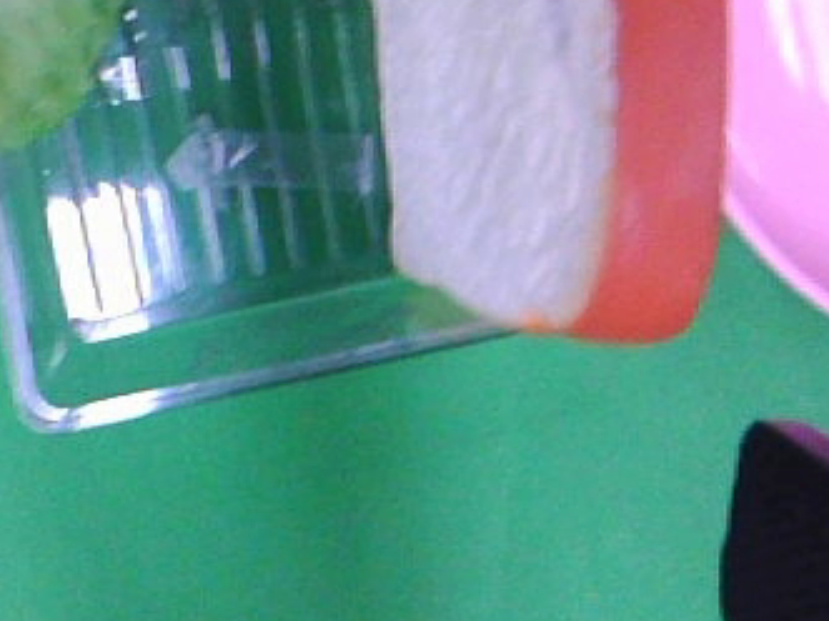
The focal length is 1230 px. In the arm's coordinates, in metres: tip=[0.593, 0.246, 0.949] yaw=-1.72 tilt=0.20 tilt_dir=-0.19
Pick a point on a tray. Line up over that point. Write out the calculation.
Tray: pixel (191, 241)
Where the gripper would land: (210, 179)
Gap right in the picture ≈ -0.005 m
Gap up in the picture ≈ -0.017 m
Picture right, in the arm's axes = (cos(yaw), sin(yaw)) = (cos(-1.72), sin(-1.72)) = (-0.149, -0.989)
Picture up, in the arm's axes = (-sin(yaw), cos(yaw)) = (0.989, -0.149)
Move = gap right × picture right + gap up × picture up = -0.005 × (-0.149, -0.989) + (-0.017) × (0.989, -0.149) = (-0.016, 0.007) m
New position = tip + move = (0.593, 0.246) + (-0.016, 0.007) = (0.577, 0.253) m
Distance to move = √((-0.016)² + 0.007²) = 0.017 m
Lined up already (within 0.02 m)? 0.017 < 0.02, so yes
